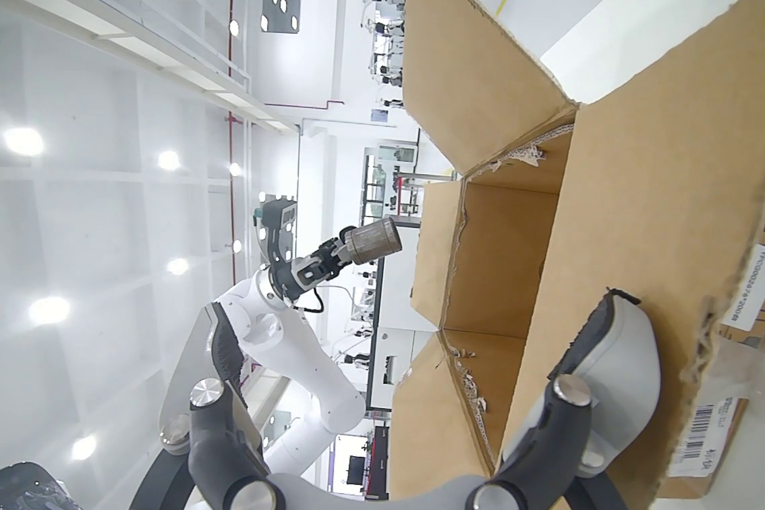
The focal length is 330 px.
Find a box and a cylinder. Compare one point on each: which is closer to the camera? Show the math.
Box: pixel (641, 191), depth ≈ 10.6 cm
Cylinder: pixel (377, 239), depth ≈ 46.7 cm
Depths: 10.6 < 46.7
Closer to the camera: box
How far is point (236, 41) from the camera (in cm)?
446.8
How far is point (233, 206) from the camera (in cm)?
528.9
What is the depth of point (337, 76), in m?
4.688
